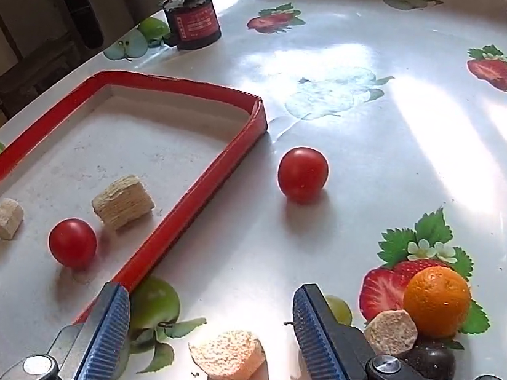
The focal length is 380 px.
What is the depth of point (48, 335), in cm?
21.3
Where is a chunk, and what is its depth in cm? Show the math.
Pixel: (125, 201)
Edges: (99, 217), (145, 188)
Apparent span = √((145 - 99)² + (217 - 188)²) = 54 px
Physical span ≈ 3.6 cm
Depth = focal length · physical span / apparent span = 380 · 3.6 / 54 = 25.3 cm
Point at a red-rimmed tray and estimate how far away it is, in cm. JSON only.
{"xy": [214, 113], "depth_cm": 31.4}
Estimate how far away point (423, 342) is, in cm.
14.5
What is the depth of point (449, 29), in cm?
33.6
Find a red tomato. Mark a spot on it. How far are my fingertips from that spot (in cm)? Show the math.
Where the fingertips would meet: pixel (211, 298), depth ≈ 12.9 cm
Red tomato: pixel (303, 171), depth ≈ 22.3 cm
Ahead = object depth - fingertip depth = 22.3 - 12.9 = 9.4 cm
Right of the fingertips ≈ 5.6 cm
Down from the fingertips ≈ -5.0 cm
Distance = √(ahead² + right² + down²) = √(9.4² + 5.6² + (-5.0)²) = 12.0 cm
